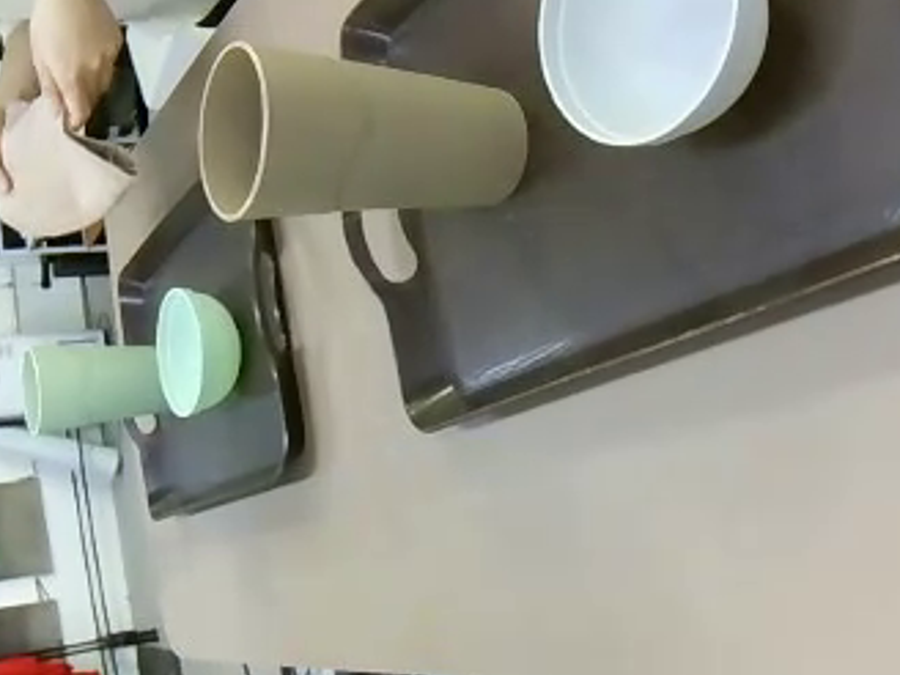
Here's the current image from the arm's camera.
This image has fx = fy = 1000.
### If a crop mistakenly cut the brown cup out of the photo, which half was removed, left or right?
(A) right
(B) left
B

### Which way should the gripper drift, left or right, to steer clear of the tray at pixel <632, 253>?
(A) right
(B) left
B

